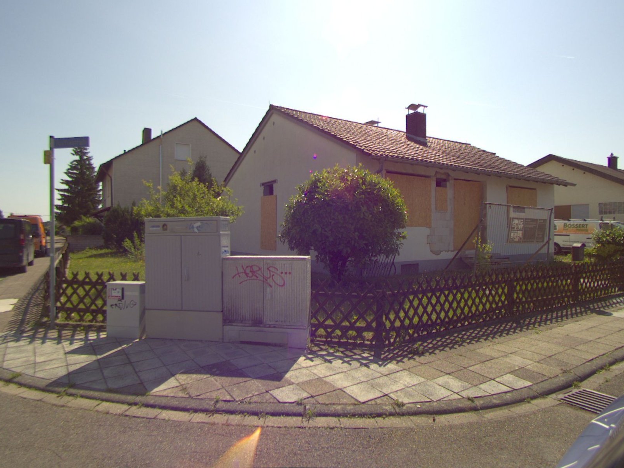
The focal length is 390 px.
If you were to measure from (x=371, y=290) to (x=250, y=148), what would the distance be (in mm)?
10455

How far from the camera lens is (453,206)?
13.5 metres

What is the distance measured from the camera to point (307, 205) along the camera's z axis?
8.05 metres

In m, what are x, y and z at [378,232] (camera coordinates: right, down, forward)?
(1.32, -0.02, 7.80)

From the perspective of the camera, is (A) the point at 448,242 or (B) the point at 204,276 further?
(A) the point at 448,242

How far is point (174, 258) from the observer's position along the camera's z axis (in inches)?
201

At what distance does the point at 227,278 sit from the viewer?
501 cm

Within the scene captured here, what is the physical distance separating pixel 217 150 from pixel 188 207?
74.8ft

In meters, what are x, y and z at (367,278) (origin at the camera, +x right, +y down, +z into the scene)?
(1.42, 1.10, 10.04)

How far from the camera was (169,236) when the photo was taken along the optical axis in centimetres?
511

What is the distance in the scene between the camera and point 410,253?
40.4 ft

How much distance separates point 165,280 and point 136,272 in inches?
31.9

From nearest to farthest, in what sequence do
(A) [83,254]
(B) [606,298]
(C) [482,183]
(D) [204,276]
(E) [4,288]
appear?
1. (D) [204,276]
2. (B) [606,298]
3. (E) [4,288]
4. (C) [482,183]
5. (A) [83,254]

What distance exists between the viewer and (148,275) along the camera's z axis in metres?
5.18

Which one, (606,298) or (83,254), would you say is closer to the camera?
(606,298)

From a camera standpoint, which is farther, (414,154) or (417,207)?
(417,207)

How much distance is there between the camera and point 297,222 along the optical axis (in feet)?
26.7

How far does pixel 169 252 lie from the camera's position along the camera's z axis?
5110mm

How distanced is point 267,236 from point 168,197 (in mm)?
5706

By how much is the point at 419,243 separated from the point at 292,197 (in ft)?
19.1

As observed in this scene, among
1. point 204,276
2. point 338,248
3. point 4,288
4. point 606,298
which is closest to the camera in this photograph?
point 204,276

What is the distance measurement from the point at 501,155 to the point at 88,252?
72.4 feet

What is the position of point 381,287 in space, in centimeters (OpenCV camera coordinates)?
(153, 114, 869)
